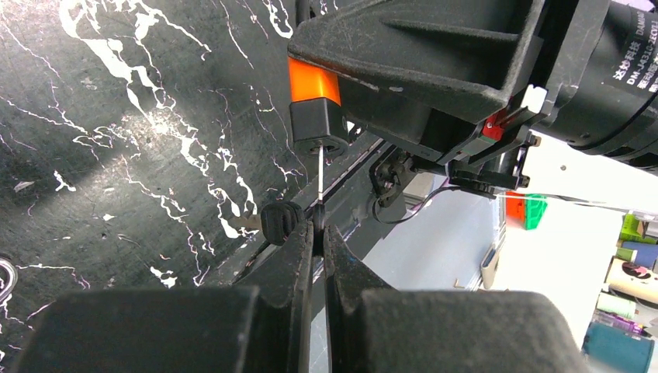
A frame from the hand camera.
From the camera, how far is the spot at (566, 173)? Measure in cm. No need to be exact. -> approximately 35 cm
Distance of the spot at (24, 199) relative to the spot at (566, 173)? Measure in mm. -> approximately 464 mm
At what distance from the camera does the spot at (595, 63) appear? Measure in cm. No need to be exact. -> approximately 12 cm
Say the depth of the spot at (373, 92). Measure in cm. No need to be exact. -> approximately 17 cm
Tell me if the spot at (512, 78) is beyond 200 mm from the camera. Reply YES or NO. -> NO
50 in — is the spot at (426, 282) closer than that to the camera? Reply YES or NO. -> YES
